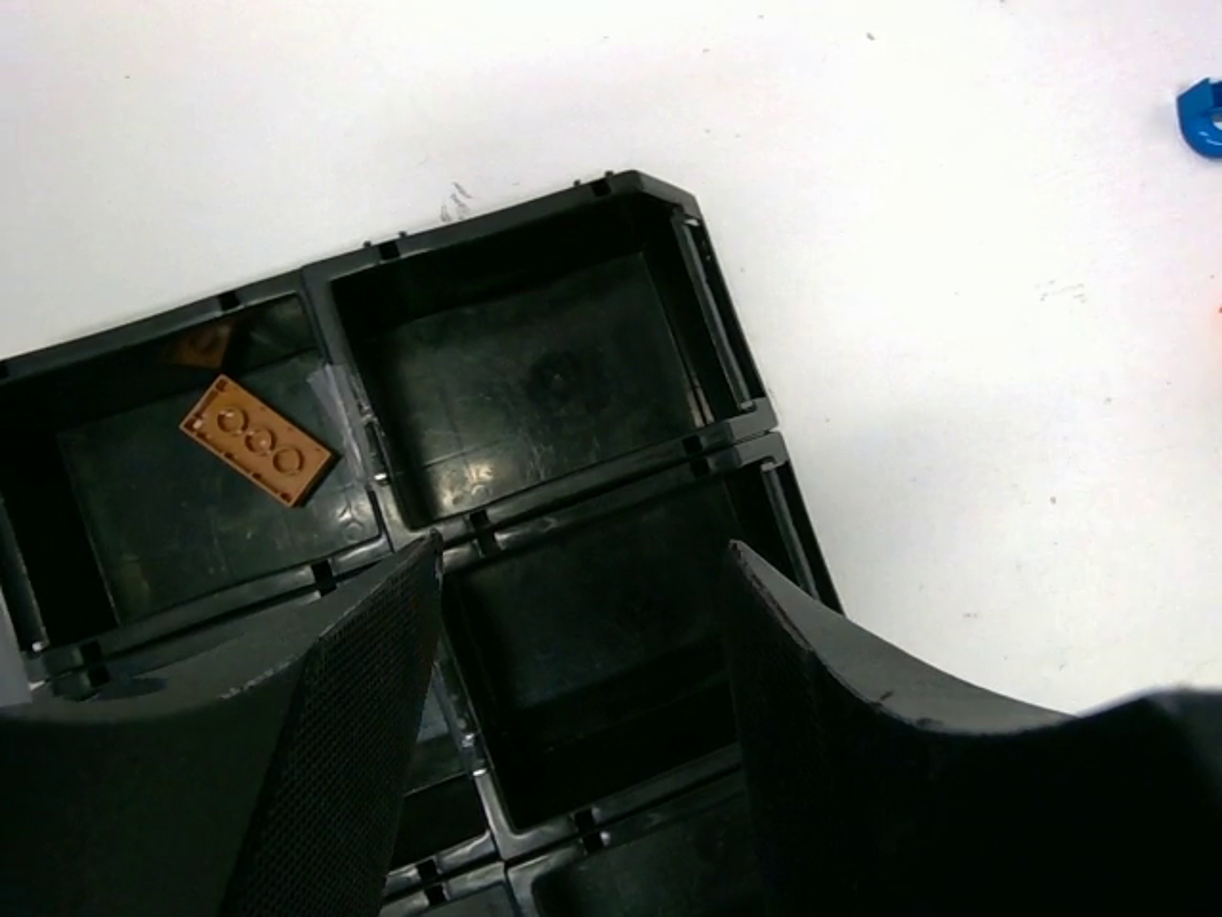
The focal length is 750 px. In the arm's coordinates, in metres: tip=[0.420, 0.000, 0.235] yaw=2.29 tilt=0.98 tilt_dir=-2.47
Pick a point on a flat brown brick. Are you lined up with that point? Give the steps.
Flat brown brick: pixel (256, 440)
Where the gripper would land if lowered straight down: (566, 544)
Gap right in the image ≈ -0.147 m
Gap up in the image ≈ 0.046 m
Image right, in the arm's axes = (cos(yaw), sin(yaw)) = (cos(2.29), sin(2.29)) = (-0.659, 0.752)
Image up, in the arm's axes = (-sin(yaw), cos(yaw)) = (-0.752, -0.659)
Move = gap right * image right + gap up * image up = -0.147 * (-0.659, 0.752) + 0.046 * (-0.752, -0.659) = (0.062, -0.141) m
Goal = tip + move = (0.420, 0.000) + (0.062, -0.141) = (0.482, -0.141) m
Length of the move = sqrt(0.062^2 + (-0.141)^2) = 0.154 m
Lined up (within 0.02 m)? 0.154 >= 0.02, so no
